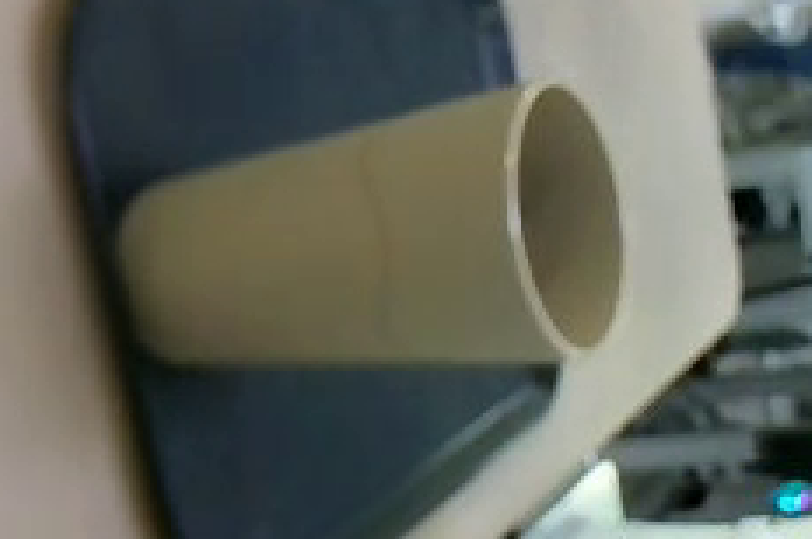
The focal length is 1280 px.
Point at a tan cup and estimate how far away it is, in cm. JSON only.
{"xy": [369, 253], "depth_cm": 36.5}
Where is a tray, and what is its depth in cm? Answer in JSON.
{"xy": [281, 43], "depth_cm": 51.7}
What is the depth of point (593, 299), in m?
0.41
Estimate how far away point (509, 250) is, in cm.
34.5
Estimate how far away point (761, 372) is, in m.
2.78
